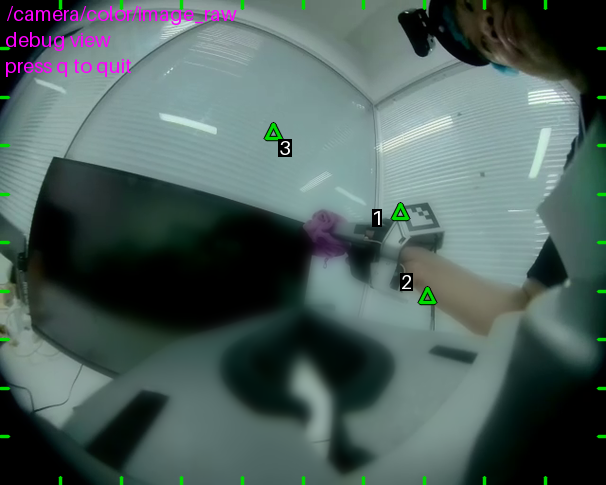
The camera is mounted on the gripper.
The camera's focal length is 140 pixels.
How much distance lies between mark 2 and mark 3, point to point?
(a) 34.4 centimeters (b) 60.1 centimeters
b
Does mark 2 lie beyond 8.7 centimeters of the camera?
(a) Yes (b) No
a
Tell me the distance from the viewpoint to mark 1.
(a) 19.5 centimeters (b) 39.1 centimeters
a
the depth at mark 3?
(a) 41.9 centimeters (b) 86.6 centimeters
a
